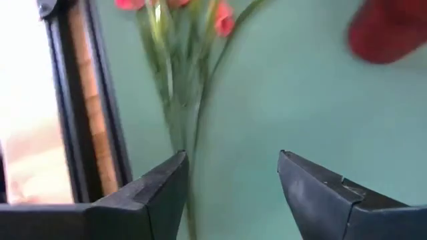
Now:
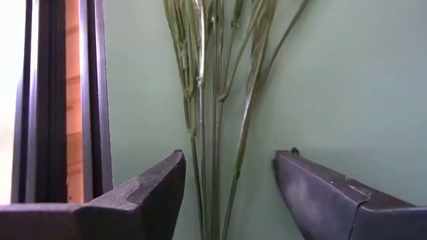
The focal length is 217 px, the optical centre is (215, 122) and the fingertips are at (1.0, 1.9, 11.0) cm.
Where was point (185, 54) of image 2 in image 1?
[160, 80]
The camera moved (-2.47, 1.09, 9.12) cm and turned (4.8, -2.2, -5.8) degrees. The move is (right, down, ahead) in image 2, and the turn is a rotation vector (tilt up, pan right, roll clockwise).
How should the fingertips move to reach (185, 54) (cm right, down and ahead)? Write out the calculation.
In image 1: (160, 80)
Lens distortion: small
With the camera's turn undone = (160, 80) rotated by (-4.8, 2.2, 5.8) degrees = (173, 94)
Disparity in y = 94 − 54 = 40 px
Pixels from centre = 94 − 122 = -28 px
Depth = (focal length × move down − pixels from centre × move ahead) / disparity = (217 × 1.09 − (-28) × 9.12) / 40 = (236.53 − (-255.36)) / 40 = 491.89 / 40 = 12.3 cm
Right of the camera = (x − centre x) × depth / focal length = (185 − 215) × 12.3 / 217 = -1.7 cm
Down from the camera = (y − centre y) × depth / focal length = (54 − 122) × 12.3 / 217 = -3.9 cm
From the fingertips = (right, down, depth) − fingertips = (-1.7, -3.9, 12.3) − (1.0, 1.9, 11.0) = (-2.7, -5.8, 1.3) cm
Between the fingers? no
